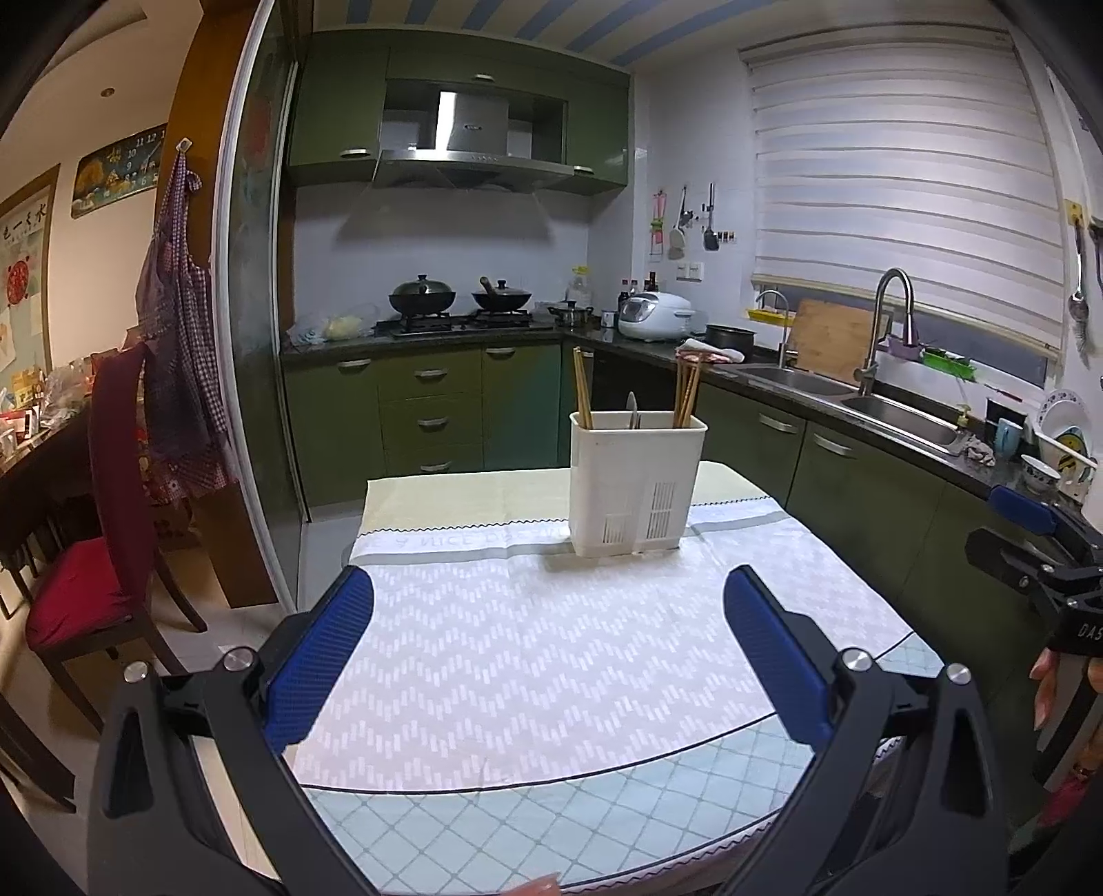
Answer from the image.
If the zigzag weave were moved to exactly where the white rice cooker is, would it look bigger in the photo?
No.
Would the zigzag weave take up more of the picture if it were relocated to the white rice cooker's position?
No.
